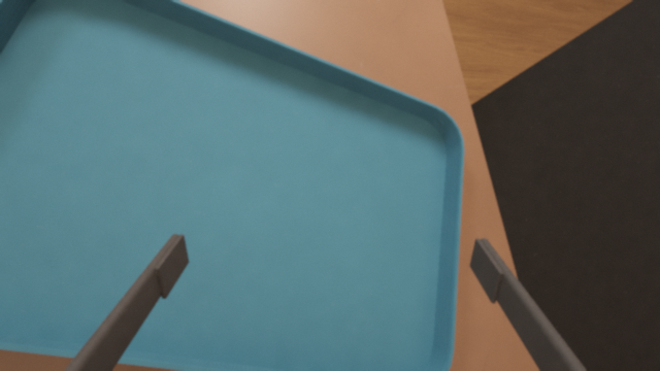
**Question:** Tell me which of the surface at (x=563, y=30) and the surface at (x=4, y=285) sits nearer to the lens.
[A] the surface at (x=4, y=285) [B] the surface at (x=563, y=30)
**Answer:** A

**Question:** Distance of the tray at (x=232, y=167) relative to the surface at (x=320, y=132)?
[A] 118 mm [B] 62 mm [C] 431 mm [D] 226 mm
**Answer:** B

**Question:** camera to the tray at (x=232, y=167) distance pls
[A] 114 mm [B] 197 mm [C] 65 mm [D] 342 mm
**Answer:** B

**Question:** Find the distance between the surface at (x=320, y=132) and the camera.
[A] 224 mm [B] 133 mm [C] 377 mm
**Answer:** A

**Question:** the depth at the surface at (x=97, y=22)?
[A] 389 mm [B] 191 mm
**Answer:** B

**Question:** I need to know: is the surface at (x=590, y=356) nearer the camera than the surface at (x=429, y=22) is?
[A] No [B] Yes
**Answer:** A

